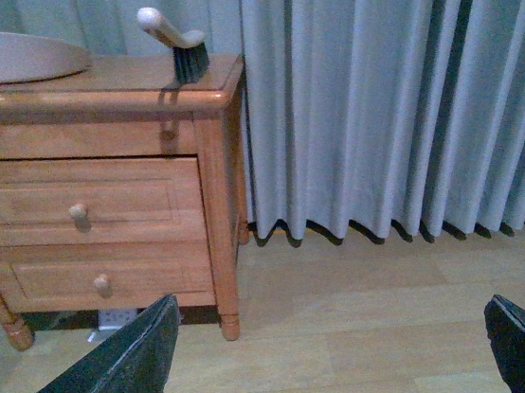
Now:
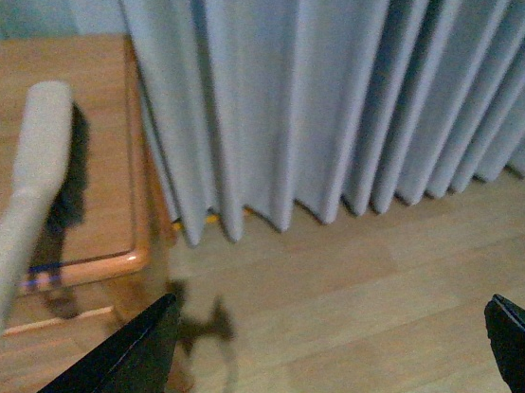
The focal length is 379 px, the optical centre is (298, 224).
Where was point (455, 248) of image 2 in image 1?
out of view
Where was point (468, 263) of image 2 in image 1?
out of view
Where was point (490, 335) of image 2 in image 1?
on the gripper
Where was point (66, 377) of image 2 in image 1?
on the gripper
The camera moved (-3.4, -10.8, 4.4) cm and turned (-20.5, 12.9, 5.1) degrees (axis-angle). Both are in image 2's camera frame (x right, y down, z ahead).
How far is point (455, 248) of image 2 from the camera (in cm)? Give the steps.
Same point in image 1: out of view, so can't triangulate
Depth by eye ≈ 105.4 cm
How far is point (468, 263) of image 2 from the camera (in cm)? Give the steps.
Same point in image 1: out of view, so can't triangulate
Depth by eye ≈ 102.4 cm
